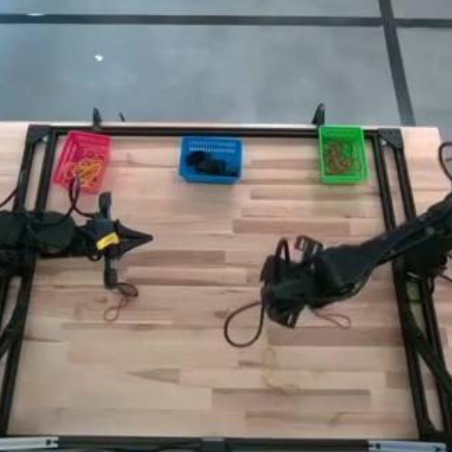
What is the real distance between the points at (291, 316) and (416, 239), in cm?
29.6
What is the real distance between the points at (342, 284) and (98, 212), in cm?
43.0
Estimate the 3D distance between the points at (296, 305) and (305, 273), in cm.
5.6
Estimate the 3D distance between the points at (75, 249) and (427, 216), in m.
0.590
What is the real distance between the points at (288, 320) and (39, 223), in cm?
49.1
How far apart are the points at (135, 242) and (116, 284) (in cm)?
9.2
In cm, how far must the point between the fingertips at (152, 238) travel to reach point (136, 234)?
3.4
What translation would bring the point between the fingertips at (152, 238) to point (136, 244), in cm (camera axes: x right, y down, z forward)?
-2.7, 0.9, -2.3
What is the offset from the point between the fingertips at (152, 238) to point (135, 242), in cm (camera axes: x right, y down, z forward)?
-2.9, 0.6, -2.4
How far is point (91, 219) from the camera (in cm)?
78.1
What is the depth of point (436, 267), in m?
0.897
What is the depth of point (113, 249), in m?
0.829
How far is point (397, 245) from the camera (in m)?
0.673
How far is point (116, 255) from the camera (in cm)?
82.8
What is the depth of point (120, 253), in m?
0.827
